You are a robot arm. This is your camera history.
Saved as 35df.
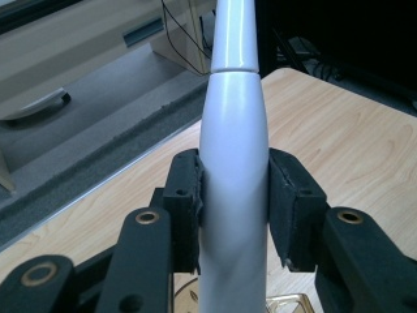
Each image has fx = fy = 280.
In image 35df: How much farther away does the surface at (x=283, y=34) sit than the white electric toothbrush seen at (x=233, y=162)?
127.4 cm
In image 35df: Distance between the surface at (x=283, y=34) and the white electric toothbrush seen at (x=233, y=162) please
144.7 cm
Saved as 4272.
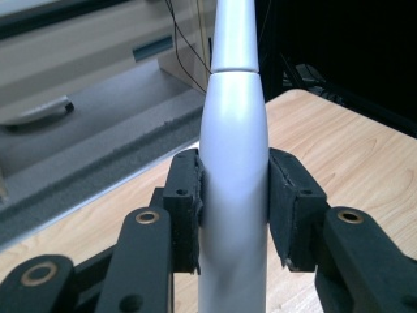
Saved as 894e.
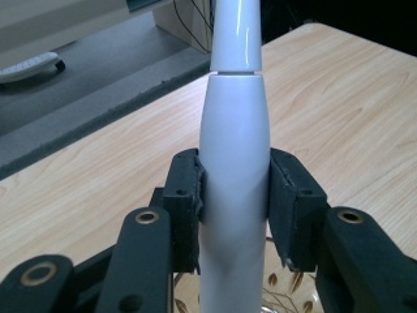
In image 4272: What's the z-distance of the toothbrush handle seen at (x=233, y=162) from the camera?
8.9 cm
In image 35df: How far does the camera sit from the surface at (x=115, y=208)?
38.7 cm
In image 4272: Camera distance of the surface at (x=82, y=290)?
6.4 cm
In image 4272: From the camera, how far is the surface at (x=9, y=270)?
32.4 cm
